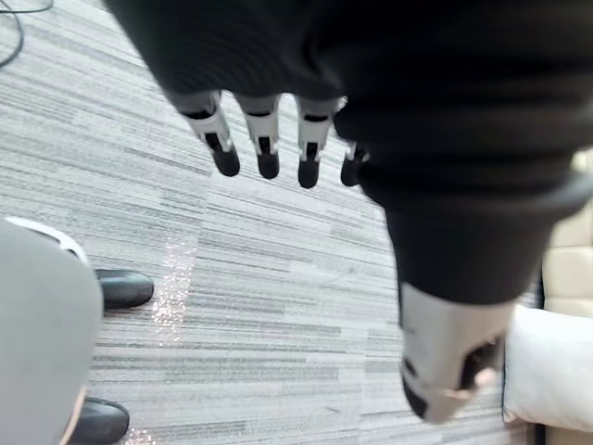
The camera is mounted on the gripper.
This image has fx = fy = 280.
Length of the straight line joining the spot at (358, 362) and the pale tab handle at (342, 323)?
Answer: can't see any pale tab handle
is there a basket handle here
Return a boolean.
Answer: false
